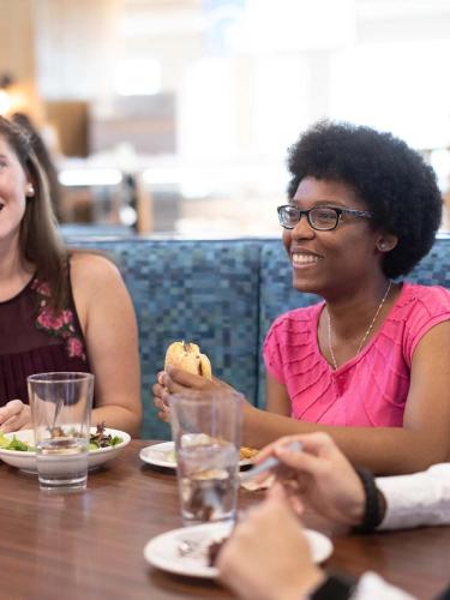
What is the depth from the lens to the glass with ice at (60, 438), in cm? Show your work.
Edges: (60, 372), (60, 489)
Real size across the view ~ 16.7 cm
Apparent size = 489 - 372 = 117 px
Focal length ~ 1010 px
Distance = focal length * real size / apparent size = 1010 * 16.7 / 117 = 144.2 cm
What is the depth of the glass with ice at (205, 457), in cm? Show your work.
Edges: (205, 389), (211, 522)
Real size across the view ~ 16.1 cm
Apparent size = sqrt((211 - 205)**2 + (522 - 389)**2) = 133 px
Distance = focal length * real size / apparent size = 1010 * 16.1 / 133 = 122.3 cm
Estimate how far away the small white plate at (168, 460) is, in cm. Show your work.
Edges: (139, 459), (251, 460)
Real size across the view ~ 17.5 cm
Apparent size = sqrt((251 - 139)**2 + (460 - 459)**2) = 112 px
Distance = focal length * real size / apparent size = 1010 * 17.5 / 112 = 157.8 cm
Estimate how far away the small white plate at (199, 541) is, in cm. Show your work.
Edges: (144, 558), (330, 540)
Real size across the view ~ 21.1 cm
Apparent size = sqrt((330 - 144)**2 + (558 - 540)**2) = 187 px
Distance = focal length * real size / apparent size = 1010 * 21.1 / 187 = 114.0 cm
